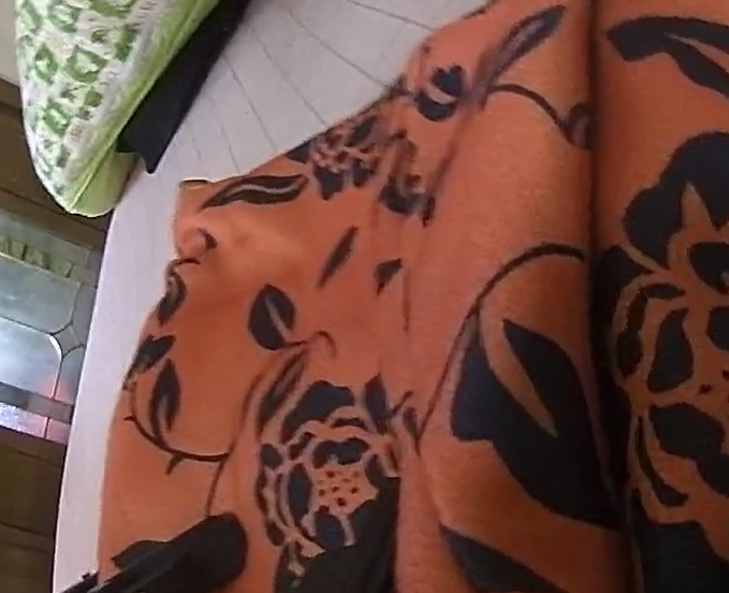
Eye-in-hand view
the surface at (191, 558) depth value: 0.159 meters
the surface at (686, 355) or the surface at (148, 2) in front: the surface at (686, 355)
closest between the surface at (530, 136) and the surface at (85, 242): the surface at (530, 136)
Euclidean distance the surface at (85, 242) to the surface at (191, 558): 1.160 meters
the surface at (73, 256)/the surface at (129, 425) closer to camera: the surface at (129, 425)
